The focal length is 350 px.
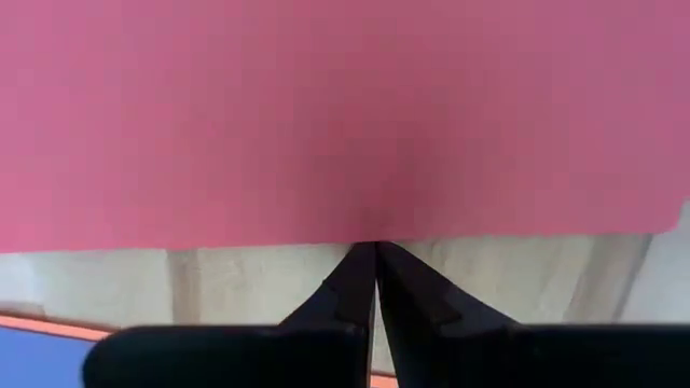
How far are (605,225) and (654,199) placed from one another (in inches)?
0.63

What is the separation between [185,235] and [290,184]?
0.04m

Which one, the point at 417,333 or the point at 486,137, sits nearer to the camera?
the point at 417,333

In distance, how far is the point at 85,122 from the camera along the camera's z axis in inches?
3.82

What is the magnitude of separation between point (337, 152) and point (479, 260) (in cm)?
5.6

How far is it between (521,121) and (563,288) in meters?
0.06

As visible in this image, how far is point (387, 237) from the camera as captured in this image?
0.353 feet

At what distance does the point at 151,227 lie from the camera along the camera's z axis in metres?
0.11

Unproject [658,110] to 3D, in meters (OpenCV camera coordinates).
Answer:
(0.088, -0.025, 0.098)

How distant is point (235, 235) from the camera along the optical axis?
10.6 cm

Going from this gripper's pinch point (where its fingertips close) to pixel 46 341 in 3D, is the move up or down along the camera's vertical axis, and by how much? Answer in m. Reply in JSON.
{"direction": "down", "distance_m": 0.029}

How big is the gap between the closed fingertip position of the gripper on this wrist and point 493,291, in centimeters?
3.9

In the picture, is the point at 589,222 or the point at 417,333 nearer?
the point at 417,333

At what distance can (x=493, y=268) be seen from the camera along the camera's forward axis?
0.11 m

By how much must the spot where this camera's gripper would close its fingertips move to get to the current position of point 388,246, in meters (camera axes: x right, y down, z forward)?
(0.001, -0.005, -0.011)

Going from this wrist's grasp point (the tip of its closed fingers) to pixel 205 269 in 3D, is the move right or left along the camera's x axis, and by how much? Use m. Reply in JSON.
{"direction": "left", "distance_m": 0.055}

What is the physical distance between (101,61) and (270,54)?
1.78 inches

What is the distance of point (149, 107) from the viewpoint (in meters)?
0.10

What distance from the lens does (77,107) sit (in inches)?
3.78

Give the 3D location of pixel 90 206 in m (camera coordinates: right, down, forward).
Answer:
(-0.077, 0.003, 0.104)

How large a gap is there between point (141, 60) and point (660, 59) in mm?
141

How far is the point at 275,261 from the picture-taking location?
0.356 feet

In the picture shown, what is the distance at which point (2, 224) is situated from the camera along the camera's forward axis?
0.10 meters

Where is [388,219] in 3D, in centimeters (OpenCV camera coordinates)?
(1.2, 0.7, 10.6)

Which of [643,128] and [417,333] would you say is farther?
[643,128]
